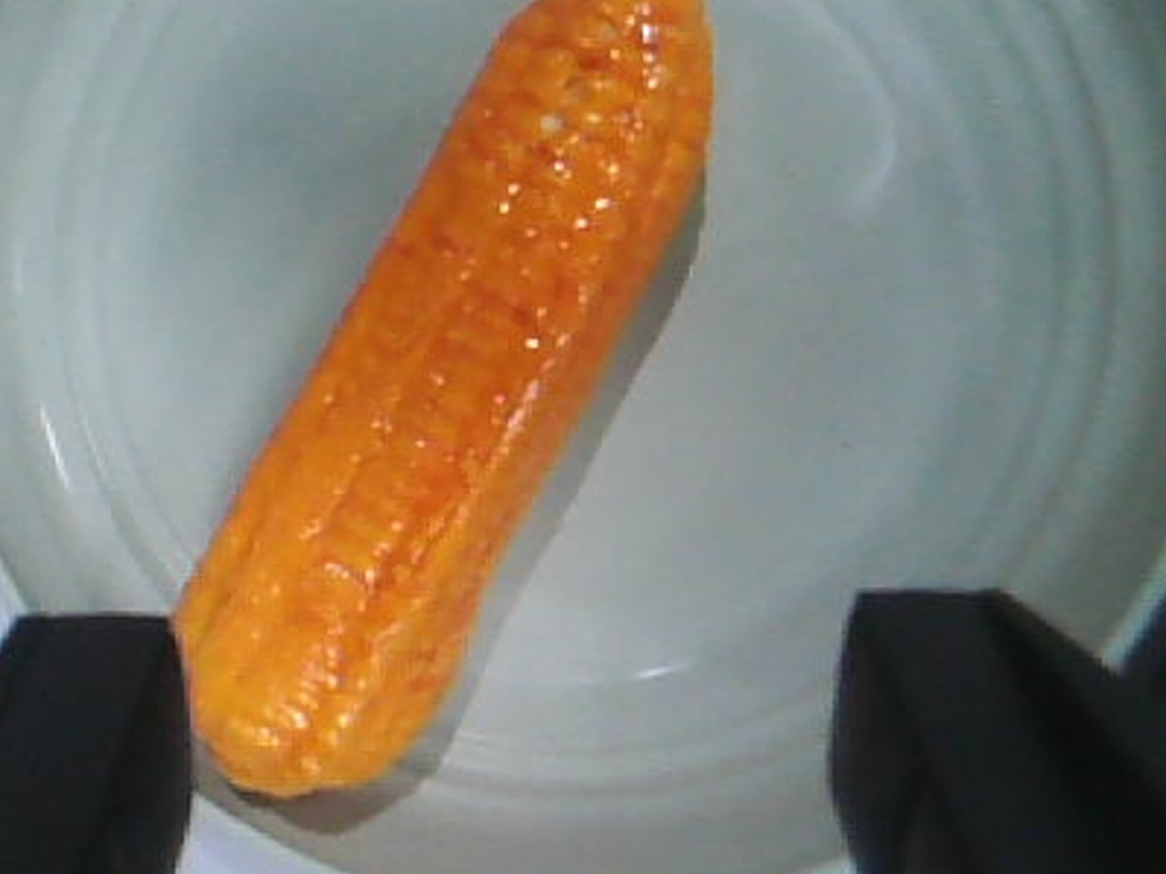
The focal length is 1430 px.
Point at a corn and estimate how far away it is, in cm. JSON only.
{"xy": [454, 501], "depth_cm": 19.8}
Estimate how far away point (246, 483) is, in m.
0.20
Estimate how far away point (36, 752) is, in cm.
9.9
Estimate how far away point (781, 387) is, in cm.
22.5
